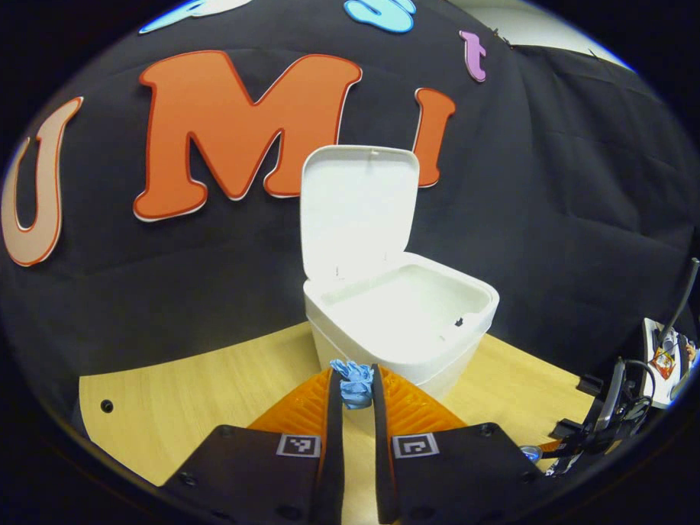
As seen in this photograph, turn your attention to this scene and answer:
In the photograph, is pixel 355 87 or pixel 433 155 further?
pixel 433 155

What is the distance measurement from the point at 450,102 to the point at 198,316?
32.84 inches

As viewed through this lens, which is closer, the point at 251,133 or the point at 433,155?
the point at 251,133

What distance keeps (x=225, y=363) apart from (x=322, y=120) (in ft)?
1.787

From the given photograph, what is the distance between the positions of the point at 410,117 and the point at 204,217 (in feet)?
1.574

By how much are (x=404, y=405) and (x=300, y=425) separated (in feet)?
0.149

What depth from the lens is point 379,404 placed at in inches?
3.59

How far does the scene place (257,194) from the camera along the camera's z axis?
1.186 feet

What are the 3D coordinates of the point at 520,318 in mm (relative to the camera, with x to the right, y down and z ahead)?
(573, 214, 655)

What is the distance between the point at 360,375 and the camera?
0.122 metres

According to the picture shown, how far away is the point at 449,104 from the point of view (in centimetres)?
49.4

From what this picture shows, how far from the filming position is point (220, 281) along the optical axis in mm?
384

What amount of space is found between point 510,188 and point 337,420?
2.654 ft

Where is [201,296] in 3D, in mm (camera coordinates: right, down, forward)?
(-264, 67, 371)

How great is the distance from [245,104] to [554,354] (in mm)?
1088

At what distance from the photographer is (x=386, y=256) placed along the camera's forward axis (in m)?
0.370

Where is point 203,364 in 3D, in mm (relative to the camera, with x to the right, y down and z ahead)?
(-301, 234, 392)

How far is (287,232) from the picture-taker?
0.422 metres

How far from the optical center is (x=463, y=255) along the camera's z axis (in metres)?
0.774

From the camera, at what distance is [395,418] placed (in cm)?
7.9

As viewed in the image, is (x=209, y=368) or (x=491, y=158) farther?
(x=491, y=158)
